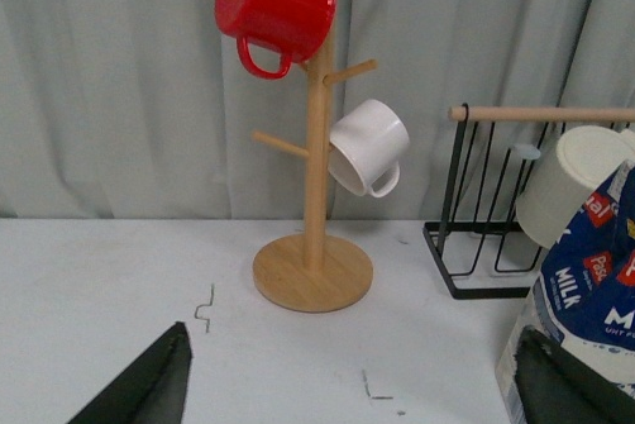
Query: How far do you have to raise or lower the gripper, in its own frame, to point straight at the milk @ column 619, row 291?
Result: It's 10.1 centimetres down.
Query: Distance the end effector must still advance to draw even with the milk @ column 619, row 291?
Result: About 14.3 centimetres, forward only.
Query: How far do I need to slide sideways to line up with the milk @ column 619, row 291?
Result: My estimate is 16.9 centimetres right.
